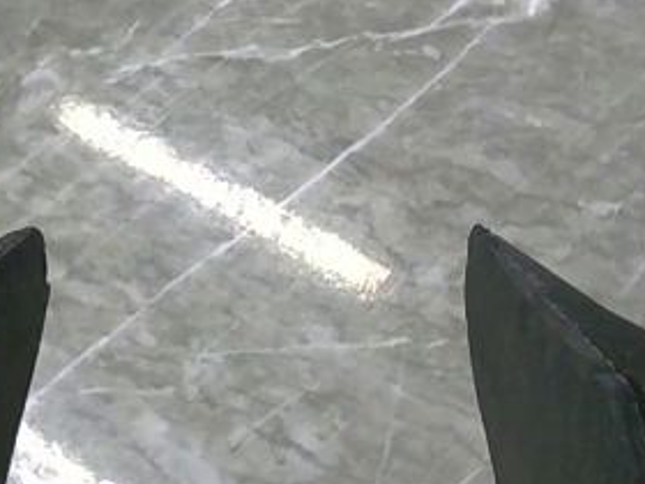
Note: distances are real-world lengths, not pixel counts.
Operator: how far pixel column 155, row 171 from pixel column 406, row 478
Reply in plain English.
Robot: distance from pixel column 155, row 171 to pixel column 406, row 478 is roughly 182 millimeters
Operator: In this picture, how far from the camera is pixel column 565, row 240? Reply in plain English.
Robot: Judging by eye, pixel column 565, row 240 is 391 millimeters from the camera.
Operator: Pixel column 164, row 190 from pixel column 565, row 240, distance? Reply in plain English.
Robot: Straight-line distance, pixel column 164, row 190 to pixel column 565, row 240: 185 millimeters.
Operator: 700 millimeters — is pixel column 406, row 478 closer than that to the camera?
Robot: yep
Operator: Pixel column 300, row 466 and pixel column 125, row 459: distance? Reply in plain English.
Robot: A string stretched from pixel column 300, row 466 to pixel column 125, row 459 would measure 79 millimeters.
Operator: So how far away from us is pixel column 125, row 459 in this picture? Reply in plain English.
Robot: Seen from the camera, pixel column 125, row 459 lies at a depth of 406 millimeters.
